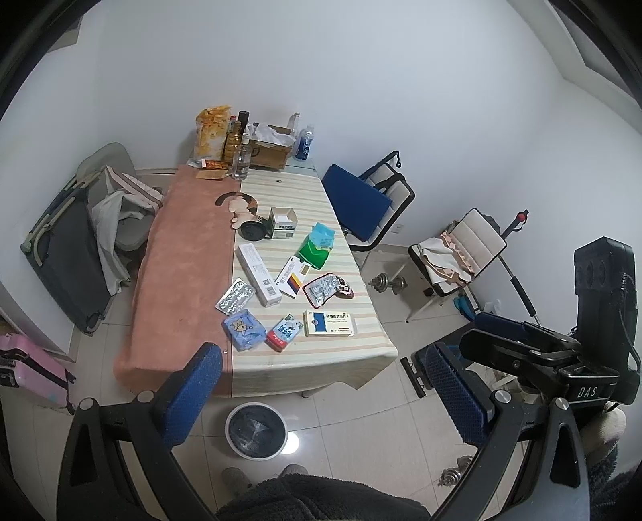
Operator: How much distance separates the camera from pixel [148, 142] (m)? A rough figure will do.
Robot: 0.94 metres, roughly.
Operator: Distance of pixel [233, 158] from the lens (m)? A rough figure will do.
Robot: Pixel [233, 158] sits about 0.92 metres away.
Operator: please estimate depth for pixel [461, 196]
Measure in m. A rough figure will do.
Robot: The camera is 1.78 metres from pixel [461, 196].
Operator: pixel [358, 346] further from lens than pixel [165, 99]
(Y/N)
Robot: N
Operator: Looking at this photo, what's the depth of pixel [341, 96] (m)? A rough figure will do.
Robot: That's 1.04 metres.
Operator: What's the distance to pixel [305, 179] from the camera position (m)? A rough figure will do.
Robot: About 1.13 metres.
